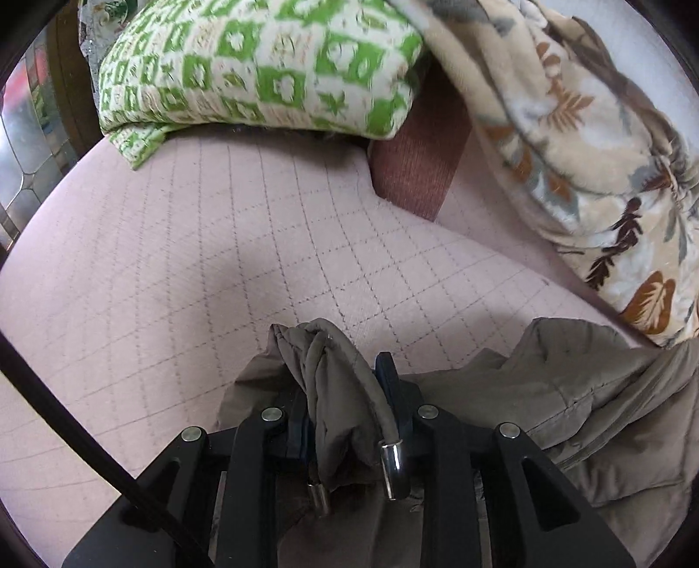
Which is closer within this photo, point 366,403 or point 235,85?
point 366,403

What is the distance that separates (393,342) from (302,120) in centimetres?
20.6

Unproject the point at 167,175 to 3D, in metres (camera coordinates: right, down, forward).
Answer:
(-0.213, -0.139, 0.244)

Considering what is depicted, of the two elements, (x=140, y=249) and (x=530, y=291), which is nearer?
(x=140, y=249)

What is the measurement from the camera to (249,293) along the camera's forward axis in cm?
20.8

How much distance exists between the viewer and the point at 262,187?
0.254 m

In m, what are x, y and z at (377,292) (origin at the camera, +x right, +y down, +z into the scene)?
(0.026, -0.001, 0.235)

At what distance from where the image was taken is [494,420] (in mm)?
83

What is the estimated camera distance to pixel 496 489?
50 mm

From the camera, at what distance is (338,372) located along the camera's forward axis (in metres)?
0.096

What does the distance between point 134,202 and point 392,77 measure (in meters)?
0.292

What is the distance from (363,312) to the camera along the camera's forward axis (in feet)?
0.731

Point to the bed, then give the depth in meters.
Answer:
(218, 240), 0.221 meters

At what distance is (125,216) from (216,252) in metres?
0.143

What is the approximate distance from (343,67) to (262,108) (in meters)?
0.089

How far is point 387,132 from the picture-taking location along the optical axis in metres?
0.188

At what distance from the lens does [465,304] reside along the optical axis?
248mm

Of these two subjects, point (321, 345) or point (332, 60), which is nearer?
point (321, 345)

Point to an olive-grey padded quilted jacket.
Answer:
(568, 393)
